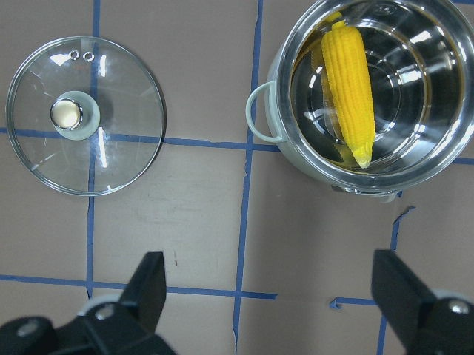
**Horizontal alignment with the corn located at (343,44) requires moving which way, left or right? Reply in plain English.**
To center on the corn located at (343,44), the arm must translate right.

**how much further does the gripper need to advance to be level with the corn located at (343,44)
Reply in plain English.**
Ignoring sideways offset, the corn located at (343,44) is ahead of the fingertips along the approach axis by 0.306 meters.

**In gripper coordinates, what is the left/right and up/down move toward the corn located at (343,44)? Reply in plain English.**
In the gripper's frame, pointing the fingers straight at the corn located at (343,44) calls for a shift of 0.105 meters to the right and 0.142 meters up.

